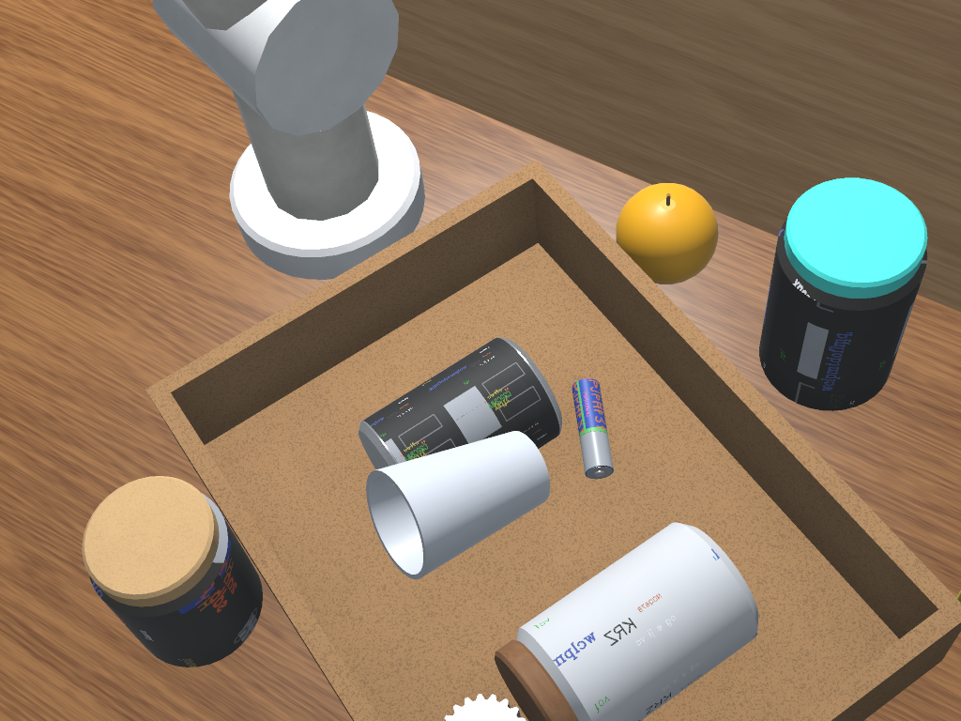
The camera is separated from the cup at (454, 498) by 72.2cm.
The z-distance from the camera to the can at (465, 407) is 78.5cm.
In the comparison between the spot at pixel (28, 18) and the jar at (842, 292), the closer to the camera is the jar at (842, 292).
By my estimate, the spot at pixel (341, 368) is 89.5cm from the camera.
The spot at pixel (884, 213) is at a depth of 75.2cm.
From the viewpoint of this photo, the spot at pixel (606, 379) is 87.2cm away.
Relative to the camera, the spot at pixel (541, 467) sits at a depth of 75.5cm.
